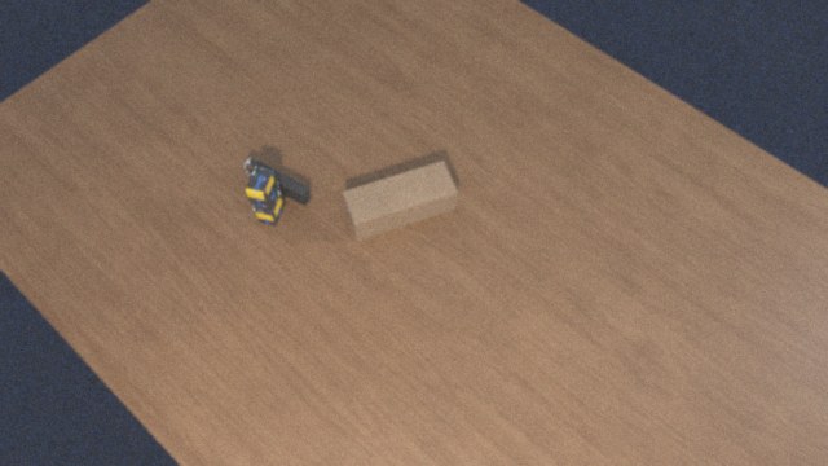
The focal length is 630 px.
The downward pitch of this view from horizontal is 63°.
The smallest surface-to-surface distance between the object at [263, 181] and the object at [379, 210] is 7.5 cm.
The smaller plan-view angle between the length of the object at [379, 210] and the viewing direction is 69°.
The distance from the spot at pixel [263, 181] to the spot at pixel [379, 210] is 13.4 cm.
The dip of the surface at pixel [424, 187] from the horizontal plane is 0°.
